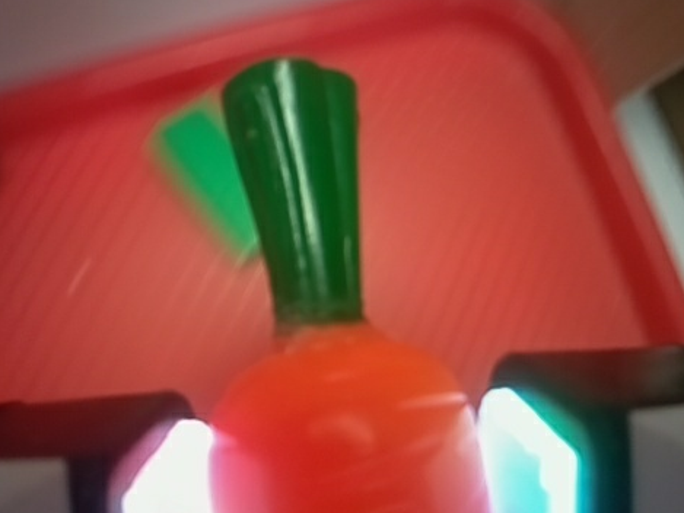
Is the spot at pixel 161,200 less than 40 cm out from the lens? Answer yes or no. Yes.
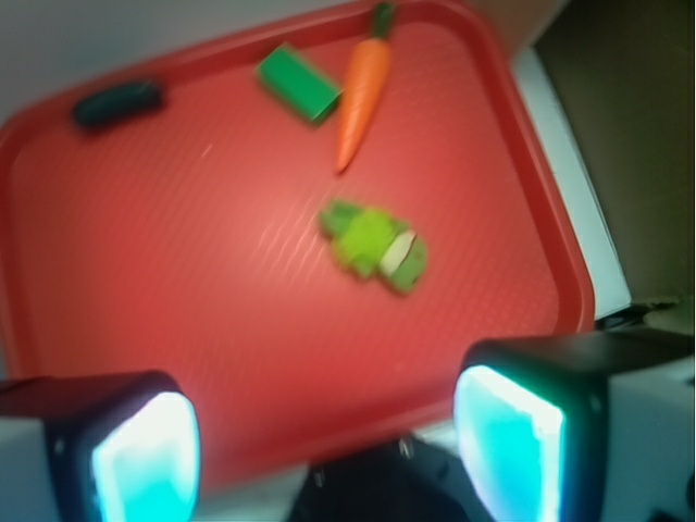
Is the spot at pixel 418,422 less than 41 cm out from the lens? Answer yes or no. Yes.
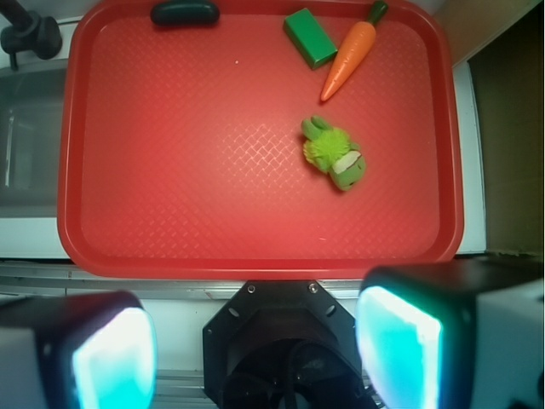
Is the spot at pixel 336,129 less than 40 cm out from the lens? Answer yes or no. Yes.
